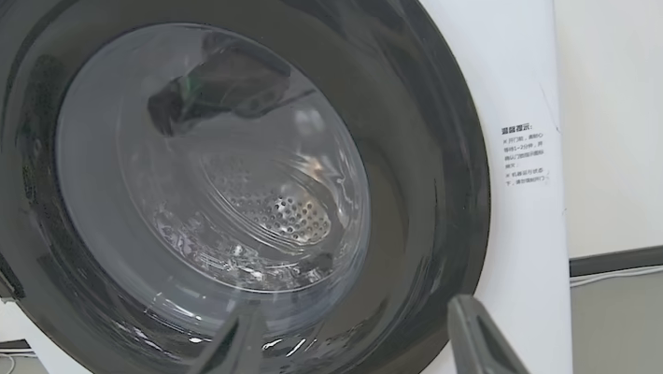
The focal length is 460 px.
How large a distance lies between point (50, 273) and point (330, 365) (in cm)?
31.5

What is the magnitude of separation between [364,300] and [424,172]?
13.5cm

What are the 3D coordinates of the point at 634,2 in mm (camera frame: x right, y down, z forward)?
(496, -300, 783)

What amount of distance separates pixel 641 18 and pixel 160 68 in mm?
778

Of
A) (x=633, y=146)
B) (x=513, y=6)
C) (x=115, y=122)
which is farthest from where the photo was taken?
(x=633, y=146)

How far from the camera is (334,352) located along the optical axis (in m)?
0.435

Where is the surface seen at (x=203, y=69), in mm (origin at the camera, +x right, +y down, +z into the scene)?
(-110, -99, 425)

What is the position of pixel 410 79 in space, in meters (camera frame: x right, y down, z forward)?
(0.057, -0.075, 0.345)

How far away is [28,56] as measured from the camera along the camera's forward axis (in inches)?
15.75

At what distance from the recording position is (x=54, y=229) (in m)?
0.497

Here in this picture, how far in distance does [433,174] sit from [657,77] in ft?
2.292

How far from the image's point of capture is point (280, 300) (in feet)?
1.570

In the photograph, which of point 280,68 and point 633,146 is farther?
point 633,146

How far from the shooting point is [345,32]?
34.6 cm

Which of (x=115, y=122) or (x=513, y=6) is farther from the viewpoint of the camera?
(x=115, y=122)

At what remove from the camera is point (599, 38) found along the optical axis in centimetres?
80.8

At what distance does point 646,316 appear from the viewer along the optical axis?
2.488ft

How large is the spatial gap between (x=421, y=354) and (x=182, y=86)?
1.091 feet

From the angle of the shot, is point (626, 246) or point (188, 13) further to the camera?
point (626, 246)

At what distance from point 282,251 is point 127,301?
0.617ft

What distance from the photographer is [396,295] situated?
0.410 metres

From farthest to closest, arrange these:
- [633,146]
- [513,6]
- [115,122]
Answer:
[633,146] > [115,122] > [513,6]

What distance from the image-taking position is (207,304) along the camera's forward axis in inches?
19.42
